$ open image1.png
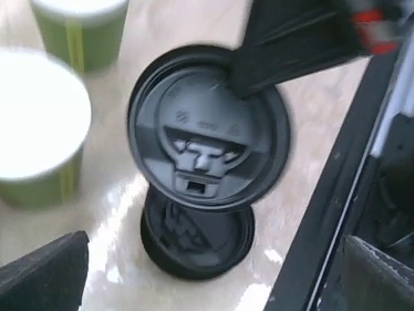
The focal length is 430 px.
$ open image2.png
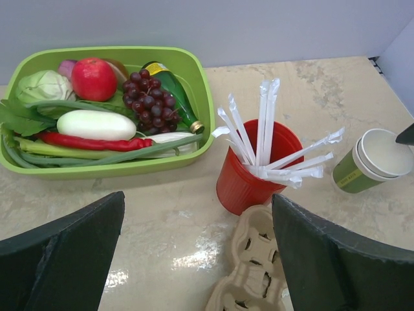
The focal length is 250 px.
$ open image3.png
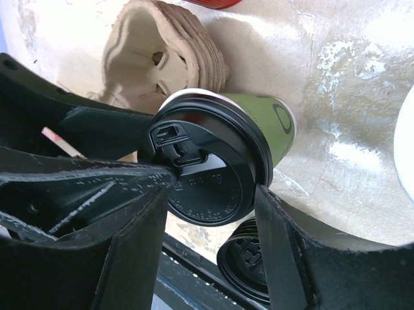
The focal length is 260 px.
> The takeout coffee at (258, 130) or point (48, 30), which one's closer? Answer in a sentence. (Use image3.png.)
The closer one is the takeout coffee at (258, 130).
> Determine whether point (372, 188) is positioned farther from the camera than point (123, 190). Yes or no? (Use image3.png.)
Yes
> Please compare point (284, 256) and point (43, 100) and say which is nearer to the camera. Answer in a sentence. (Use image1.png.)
The closer one is point (43, 100).
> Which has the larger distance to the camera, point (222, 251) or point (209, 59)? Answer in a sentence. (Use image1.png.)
Point (222, 251) is further.
